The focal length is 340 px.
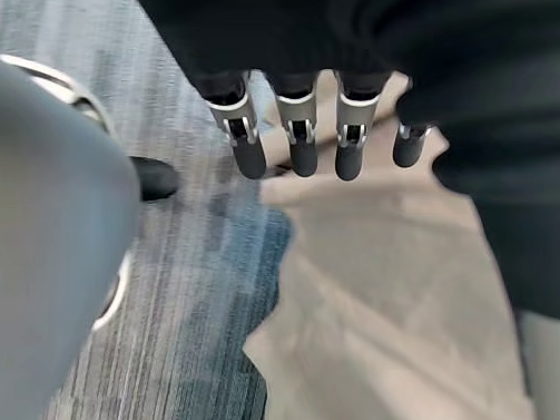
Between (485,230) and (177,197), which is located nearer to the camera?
(485,230)

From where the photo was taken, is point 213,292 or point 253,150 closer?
point 253,150

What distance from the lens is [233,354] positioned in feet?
1.996

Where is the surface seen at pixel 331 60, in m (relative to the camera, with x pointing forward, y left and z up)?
(0.085, -0.013, 0.037)

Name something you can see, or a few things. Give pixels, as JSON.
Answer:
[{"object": "beige bed skirt", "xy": [389, 311]}]

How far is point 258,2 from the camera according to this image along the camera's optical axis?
0.227ft

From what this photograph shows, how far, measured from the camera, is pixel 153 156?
0.546m

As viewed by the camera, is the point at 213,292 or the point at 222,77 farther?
the point at 213,292

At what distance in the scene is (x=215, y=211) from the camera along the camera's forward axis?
58.1cm

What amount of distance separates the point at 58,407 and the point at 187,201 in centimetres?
37.5

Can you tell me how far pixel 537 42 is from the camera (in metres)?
0.044

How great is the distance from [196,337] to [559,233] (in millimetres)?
610

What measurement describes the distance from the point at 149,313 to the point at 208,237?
153mm

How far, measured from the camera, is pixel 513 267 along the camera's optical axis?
5.8 centimetres

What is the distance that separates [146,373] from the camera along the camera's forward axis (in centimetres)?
57.3

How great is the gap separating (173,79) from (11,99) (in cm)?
39.3

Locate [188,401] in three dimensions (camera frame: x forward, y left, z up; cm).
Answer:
(59.4, 15.7, -33.4)

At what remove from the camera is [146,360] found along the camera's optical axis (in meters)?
0.571
